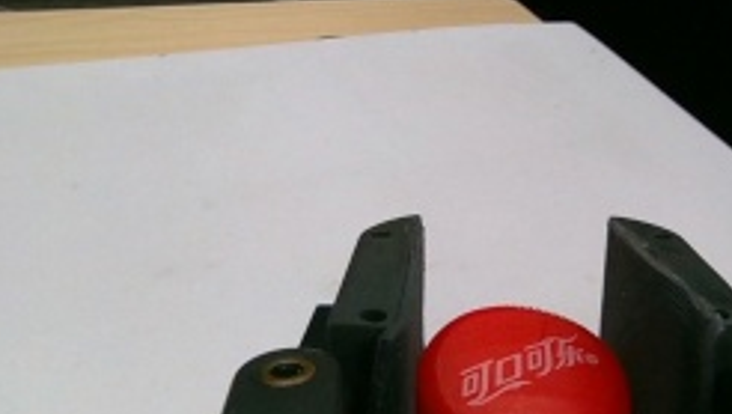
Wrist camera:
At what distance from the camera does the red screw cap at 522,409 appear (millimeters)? 84 millimeters
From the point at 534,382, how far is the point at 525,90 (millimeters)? 453 millimeters
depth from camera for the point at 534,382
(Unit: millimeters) 87 millimeters
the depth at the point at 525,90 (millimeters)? 512 millimeters
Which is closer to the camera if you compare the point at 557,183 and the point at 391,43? the point at 557,183
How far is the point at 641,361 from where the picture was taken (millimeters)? 89 millimeters
